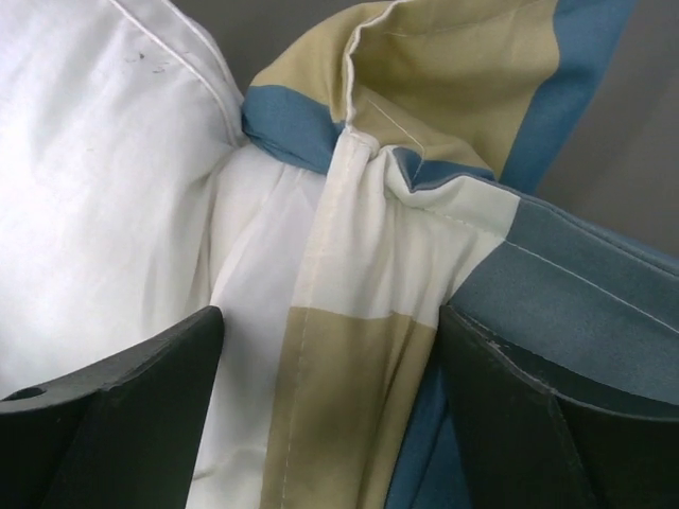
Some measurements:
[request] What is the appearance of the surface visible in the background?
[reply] The background surface is plain and dark grey.
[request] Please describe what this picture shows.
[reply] Two dark gripper fingers are positioned around a bunched fabric with white, tan and blue sections, beside a white fabric item on a dark grey surface.
[request] Which has the larger depth value, the point near (x=96, y=159) or the surface at (x=644, y=400)?
[reply] Between the point near (x=96, y=159) and the surface at (x=644, y=400), the one lying at greater depth is the point near (x=96, y=159).
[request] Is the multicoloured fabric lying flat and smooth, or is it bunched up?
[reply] Bunched up and creased
